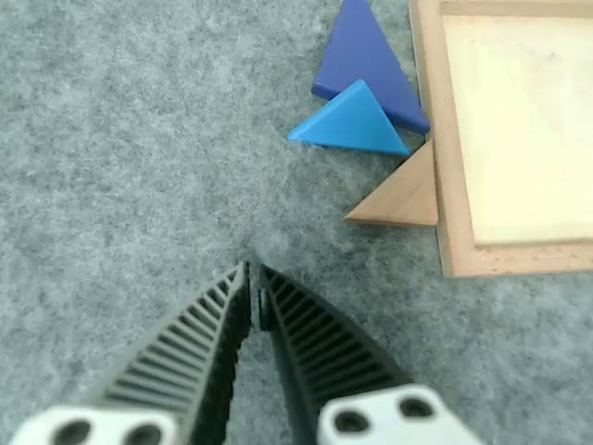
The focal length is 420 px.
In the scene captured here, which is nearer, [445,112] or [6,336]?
[6,336]

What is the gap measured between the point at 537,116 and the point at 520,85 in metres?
0.014

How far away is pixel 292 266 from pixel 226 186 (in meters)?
0.037

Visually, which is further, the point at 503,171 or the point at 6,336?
the point at 503,171

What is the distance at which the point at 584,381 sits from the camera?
147mm

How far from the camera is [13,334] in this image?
13.5 cm

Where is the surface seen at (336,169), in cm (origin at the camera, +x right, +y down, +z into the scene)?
(1.5, -2.2, 15.6)

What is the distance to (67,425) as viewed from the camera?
0.231 ft

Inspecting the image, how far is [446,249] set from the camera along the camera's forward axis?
151 mm

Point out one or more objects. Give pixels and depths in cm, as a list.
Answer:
- purple triangle [366,57]: 16.3 cm
- blue triangle [352,120]: 15.3 cm
- tan triangle [403,195]: 15.3 cm

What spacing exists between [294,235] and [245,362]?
4.6 centimetres

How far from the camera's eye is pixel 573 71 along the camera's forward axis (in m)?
0.169

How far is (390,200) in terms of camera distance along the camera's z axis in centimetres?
15.2

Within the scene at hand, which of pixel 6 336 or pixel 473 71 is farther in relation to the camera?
pixel 473 71

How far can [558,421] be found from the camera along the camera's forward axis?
5.66 inches

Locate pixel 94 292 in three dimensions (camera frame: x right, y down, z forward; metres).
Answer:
(-0.067, 0.021, 0.140)

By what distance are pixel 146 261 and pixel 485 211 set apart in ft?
0.403

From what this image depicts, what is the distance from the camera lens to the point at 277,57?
0.531ft
